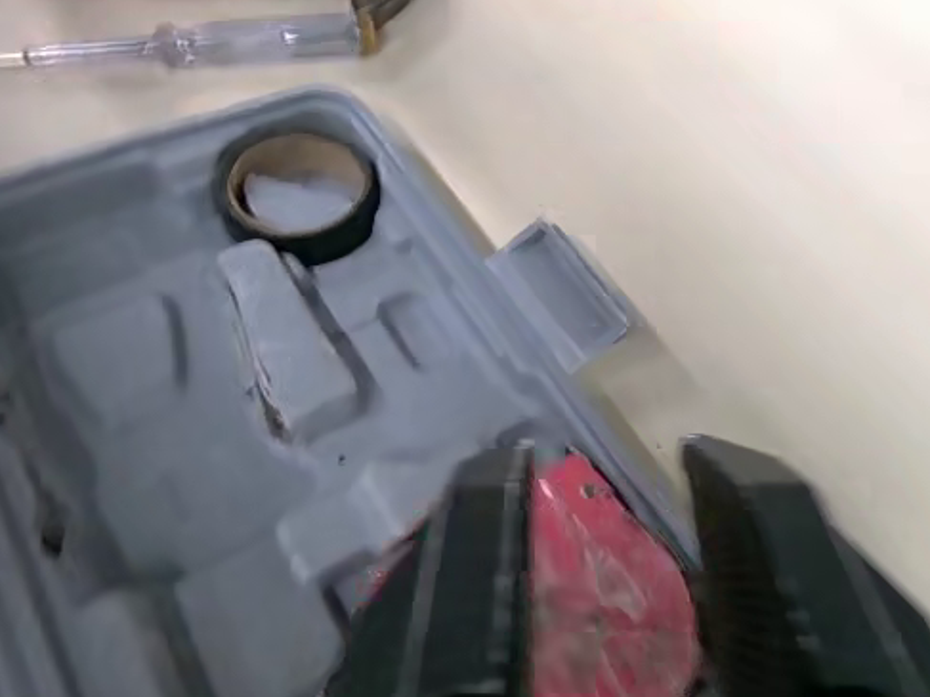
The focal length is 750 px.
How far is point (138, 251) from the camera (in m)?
0.20
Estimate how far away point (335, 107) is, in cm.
21.4
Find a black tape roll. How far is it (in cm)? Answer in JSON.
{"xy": [270, 151], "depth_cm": 20.7}
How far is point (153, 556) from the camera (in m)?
0.16
